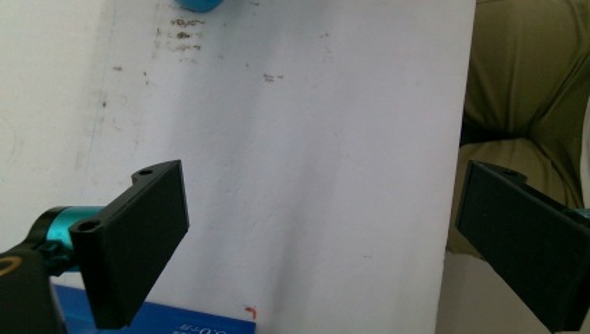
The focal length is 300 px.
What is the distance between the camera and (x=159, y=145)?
0.246m

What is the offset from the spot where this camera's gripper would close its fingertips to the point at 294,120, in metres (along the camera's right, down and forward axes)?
(-0.010, -0.046, 0.134)

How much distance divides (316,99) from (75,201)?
21.2 cm

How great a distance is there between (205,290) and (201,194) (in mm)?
76

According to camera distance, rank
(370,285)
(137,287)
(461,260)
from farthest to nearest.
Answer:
(461,260) → (370,285) → (137,287)

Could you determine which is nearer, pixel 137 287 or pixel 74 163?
pixel 137 287

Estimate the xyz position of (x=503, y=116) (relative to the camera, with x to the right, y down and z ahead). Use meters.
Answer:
(0.290, -0.071, 0.418)

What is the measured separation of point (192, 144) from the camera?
246 millimetres

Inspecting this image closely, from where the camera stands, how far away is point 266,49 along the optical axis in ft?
0.822

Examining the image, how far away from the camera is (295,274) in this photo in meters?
0.241

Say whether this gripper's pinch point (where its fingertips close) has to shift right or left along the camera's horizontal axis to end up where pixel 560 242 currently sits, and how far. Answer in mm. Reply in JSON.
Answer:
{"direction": "right", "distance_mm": 49}

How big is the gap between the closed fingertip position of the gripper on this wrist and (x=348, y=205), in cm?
13.6

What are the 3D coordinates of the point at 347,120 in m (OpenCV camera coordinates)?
(0.043, -0.038, 0.248)

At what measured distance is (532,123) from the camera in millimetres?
408

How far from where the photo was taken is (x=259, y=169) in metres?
0.245

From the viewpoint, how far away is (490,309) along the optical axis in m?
0.794

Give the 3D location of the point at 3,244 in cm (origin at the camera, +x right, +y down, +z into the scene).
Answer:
(-23.4, 6.2, 24.1)

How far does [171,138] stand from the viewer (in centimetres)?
24.6

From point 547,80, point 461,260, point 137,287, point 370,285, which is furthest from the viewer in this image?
point 461,260

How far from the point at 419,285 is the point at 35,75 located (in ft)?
1.176

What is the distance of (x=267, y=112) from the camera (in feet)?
0.813

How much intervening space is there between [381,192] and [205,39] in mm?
193

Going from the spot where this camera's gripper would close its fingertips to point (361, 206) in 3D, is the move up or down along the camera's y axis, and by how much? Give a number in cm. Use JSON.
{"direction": "down", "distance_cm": 2.4}

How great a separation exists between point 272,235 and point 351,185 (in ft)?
0.248

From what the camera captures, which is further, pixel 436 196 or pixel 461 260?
pixel 461 260

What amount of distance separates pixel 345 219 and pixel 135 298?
0.617 feet
